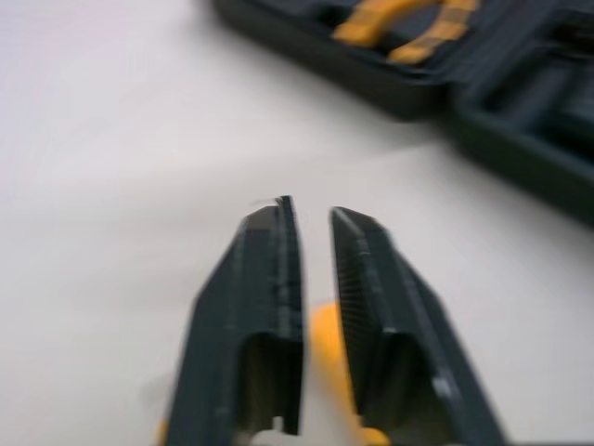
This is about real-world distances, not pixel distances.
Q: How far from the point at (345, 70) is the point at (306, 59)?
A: About 1.2 inches, straight-line.
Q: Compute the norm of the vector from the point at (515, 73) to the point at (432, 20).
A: 2.2 inches or so.
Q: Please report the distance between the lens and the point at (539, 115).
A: Looks like 6.1 inches.
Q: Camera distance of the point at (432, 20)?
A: Roughly 7.8 inches.
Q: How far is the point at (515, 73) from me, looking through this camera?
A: I'd estimate 6.7 inches.
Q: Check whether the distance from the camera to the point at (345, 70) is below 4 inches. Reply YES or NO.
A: NO
